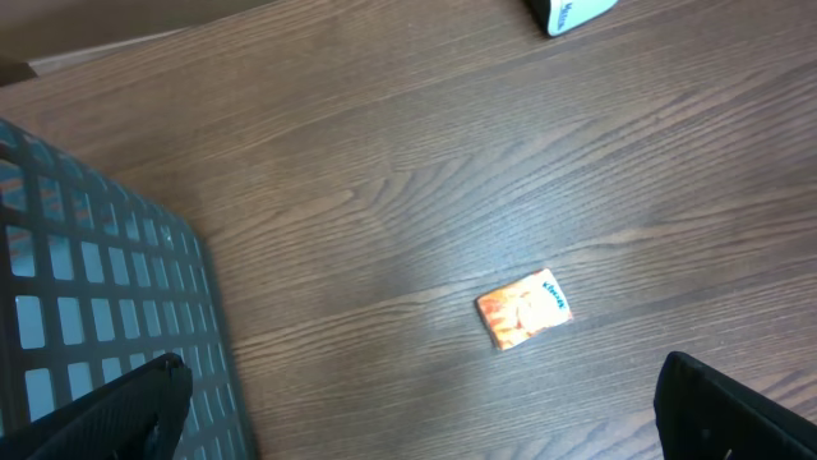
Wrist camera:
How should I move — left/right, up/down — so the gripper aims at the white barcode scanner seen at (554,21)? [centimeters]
14.8 cm to the right and 8.0 cm up to line up with the white barcode scanner seen at (554,21).

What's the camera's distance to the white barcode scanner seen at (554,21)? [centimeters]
Roughly 42.3 cm from the viewpoint.

